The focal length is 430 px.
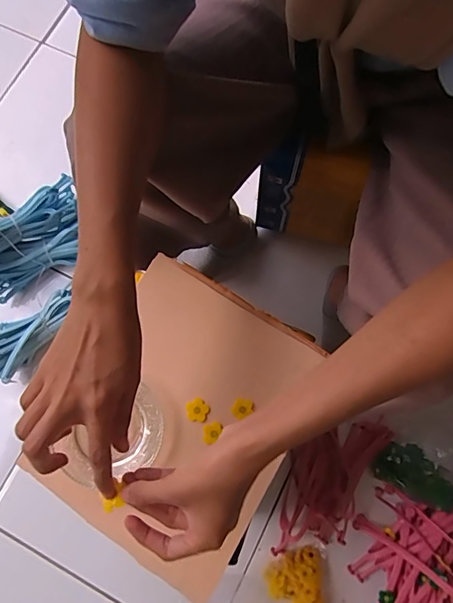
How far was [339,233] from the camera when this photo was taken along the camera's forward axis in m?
0.682

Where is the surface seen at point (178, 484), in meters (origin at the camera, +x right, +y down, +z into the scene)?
(-0.035, 0.132, 0.310)

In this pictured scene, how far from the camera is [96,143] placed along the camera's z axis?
317 millimetres

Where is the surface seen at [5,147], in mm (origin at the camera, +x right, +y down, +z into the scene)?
(-405, -283, 791)

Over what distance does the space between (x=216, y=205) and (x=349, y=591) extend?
1.908 ft

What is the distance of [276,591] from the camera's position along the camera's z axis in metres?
0.619

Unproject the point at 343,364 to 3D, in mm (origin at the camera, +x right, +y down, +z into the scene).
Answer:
(81, 44, 300)

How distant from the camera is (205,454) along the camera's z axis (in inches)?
12.06

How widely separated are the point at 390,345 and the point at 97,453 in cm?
22.0

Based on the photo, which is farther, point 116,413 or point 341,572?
point 341,572

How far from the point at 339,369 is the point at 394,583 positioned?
48.0 centimetres

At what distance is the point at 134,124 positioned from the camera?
32.6cm

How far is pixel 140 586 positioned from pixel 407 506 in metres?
0.396

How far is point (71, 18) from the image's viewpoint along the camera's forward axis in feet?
2.762

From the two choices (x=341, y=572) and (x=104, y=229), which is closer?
(x=104, y=229)

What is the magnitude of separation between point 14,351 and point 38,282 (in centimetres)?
12.9

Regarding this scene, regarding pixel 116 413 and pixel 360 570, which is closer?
pixel 116 413

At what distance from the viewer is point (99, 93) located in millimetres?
316

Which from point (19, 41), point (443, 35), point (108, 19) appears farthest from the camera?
point (19, 41)

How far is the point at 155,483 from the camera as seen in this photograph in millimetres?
321

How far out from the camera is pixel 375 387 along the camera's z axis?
0.280 m

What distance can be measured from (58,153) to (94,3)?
0.614 m

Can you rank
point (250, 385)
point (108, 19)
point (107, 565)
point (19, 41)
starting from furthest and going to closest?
point (19, 41) > point (107, 565) > point (250, 385) > point (108, 19)
